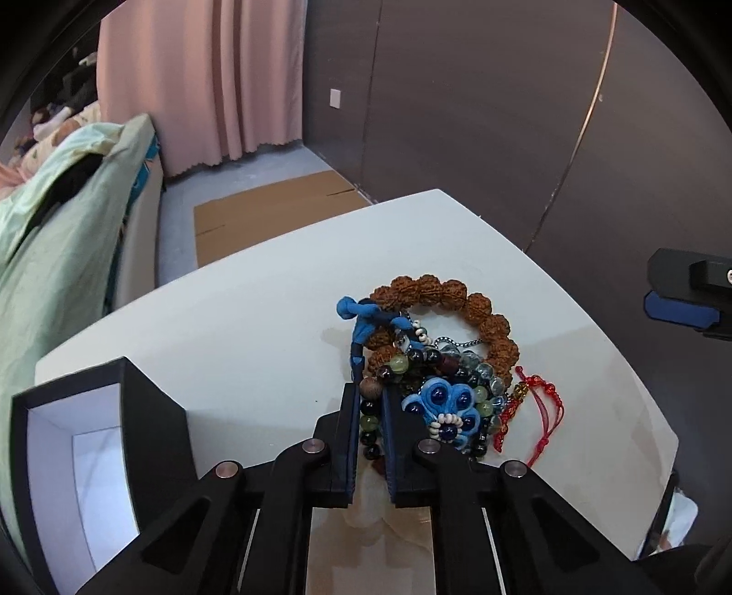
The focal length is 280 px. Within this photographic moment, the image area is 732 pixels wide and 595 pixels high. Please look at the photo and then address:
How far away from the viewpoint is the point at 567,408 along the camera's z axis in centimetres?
13.9

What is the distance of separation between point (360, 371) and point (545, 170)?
560mm

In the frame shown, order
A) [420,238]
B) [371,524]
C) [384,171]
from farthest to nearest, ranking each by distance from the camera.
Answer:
[384,171], [420,238], [371,524]

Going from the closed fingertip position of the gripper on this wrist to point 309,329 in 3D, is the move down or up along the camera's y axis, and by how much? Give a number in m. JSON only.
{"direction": "up", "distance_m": 0.028}

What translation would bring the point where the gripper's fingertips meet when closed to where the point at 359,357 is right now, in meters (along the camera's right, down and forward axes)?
(-0.004, -0.016, 0.003)

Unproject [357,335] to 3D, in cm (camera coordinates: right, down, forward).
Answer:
(-0.5, 0.8, 13.6)

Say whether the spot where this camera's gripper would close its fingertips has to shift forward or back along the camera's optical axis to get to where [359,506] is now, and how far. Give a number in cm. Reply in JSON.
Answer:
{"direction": "back", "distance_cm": 2.3}

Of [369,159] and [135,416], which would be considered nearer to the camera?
[135,416]

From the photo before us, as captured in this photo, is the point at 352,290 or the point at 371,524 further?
the point at 352,290

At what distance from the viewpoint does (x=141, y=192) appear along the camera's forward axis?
0.586 meters

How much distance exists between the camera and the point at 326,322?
164 mm

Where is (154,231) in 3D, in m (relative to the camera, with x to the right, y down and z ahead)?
(-0.703, -0.286, 0.699)

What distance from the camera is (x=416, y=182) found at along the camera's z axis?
0.780 meters

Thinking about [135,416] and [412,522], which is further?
[412,522]

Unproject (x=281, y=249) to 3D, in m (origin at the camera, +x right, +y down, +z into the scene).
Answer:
(-0.064, -0.051, 0.197)

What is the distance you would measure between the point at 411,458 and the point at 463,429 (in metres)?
0.046

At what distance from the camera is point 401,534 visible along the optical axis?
0.327ft

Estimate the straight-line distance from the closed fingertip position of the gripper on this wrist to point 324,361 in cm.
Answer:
3.2

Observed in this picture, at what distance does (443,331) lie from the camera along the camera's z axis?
167 mm

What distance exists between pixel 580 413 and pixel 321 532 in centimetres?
16.7

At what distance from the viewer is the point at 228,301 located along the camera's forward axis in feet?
0.545

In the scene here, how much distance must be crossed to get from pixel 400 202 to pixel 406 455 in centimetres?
22.7

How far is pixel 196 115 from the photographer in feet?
2.869

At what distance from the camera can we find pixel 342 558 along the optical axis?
0.297 ft

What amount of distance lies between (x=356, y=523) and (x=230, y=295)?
0.498ft

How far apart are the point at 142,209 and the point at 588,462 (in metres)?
1.016

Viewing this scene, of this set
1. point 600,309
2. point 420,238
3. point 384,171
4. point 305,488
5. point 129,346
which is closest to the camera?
point 305,488
